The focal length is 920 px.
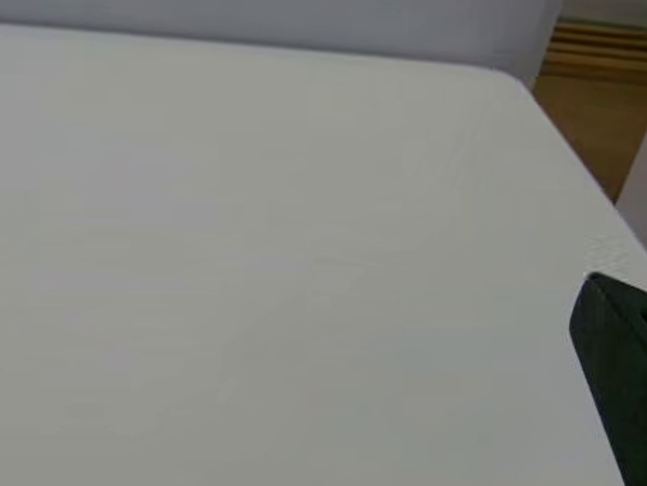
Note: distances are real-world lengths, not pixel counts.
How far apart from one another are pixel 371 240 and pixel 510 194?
0.10 m

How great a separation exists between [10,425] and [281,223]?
0.614 ft

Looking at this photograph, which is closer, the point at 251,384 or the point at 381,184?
the point at 251,384

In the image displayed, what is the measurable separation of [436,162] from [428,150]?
0.049ft

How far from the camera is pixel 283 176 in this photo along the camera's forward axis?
0.49 meters

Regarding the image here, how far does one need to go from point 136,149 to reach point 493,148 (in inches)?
8.16

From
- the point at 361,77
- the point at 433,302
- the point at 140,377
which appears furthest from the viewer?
the point at 361,77

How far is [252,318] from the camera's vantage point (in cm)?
37.5

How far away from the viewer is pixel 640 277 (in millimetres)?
463

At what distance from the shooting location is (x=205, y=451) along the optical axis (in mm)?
303

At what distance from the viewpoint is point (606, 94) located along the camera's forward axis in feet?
8.70

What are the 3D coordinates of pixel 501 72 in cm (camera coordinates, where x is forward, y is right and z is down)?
(67.8, 11.6, -11.3)

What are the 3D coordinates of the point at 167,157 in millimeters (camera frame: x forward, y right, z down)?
(482, -83, -44)

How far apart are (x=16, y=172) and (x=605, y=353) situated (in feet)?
1.22

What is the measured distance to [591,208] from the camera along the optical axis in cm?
51.8

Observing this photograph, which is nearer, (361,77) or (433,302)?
(433,302)

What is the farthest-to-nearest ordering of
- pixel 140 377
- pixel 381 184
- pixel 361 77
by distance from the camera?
pixel 361 77 > pixel 381 184 > pixel 140 377

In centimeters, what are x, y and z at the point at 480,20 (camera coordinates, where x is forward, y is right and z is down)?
(65.6, 9.8, -14.4)

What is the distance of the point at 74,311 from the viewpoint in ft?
1.17

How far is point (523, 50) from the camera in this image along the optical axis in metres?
0.67

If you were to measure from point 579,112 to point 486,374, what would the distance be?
225.1cm

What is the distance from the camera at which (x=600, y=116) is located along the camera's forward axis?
8.221 ft
